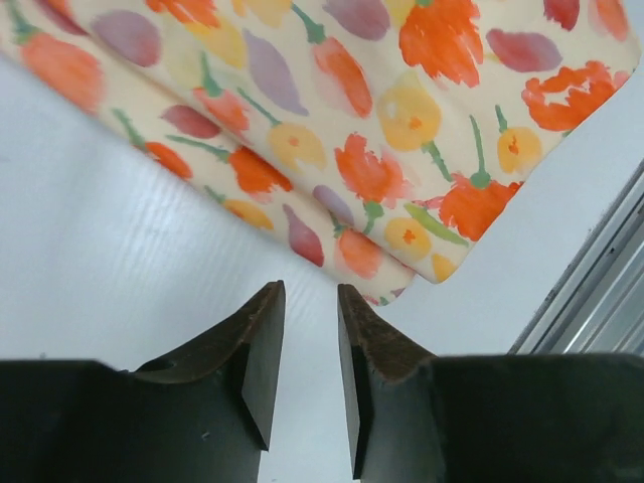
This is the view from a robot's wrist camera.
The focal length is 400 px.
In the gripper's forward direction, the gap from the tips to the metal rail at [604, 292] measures 6.8cm.
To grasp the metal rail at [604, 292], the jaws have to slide right.
